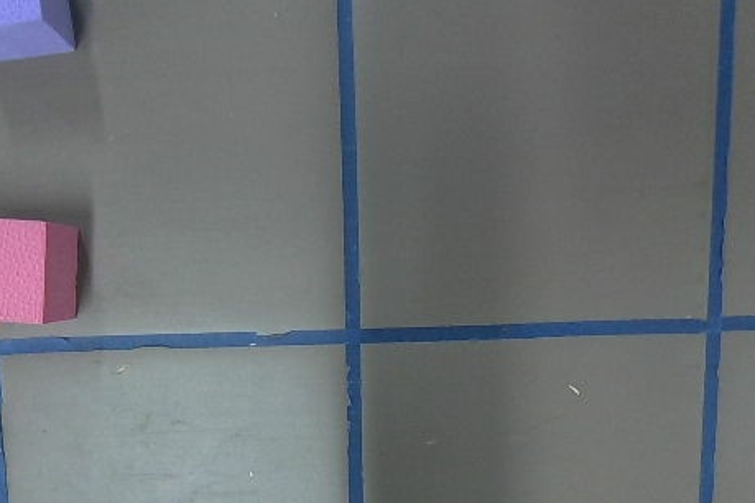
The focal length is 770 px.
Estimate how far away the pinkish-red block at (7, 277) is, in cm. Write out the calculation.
True size ≈ 5.8 cm
Edges: (5, 321), (11, 221)
Size in pixels = √((11 − 5)² + (321 − 221)²) = 100 px
Distance = focal length × true size / size in pixels = 770 × 5.8 / 100 = 44.7 cm
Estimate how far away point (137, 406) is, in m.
0.514
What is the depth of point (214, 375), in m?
0.512
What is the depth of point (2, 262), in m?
0.442
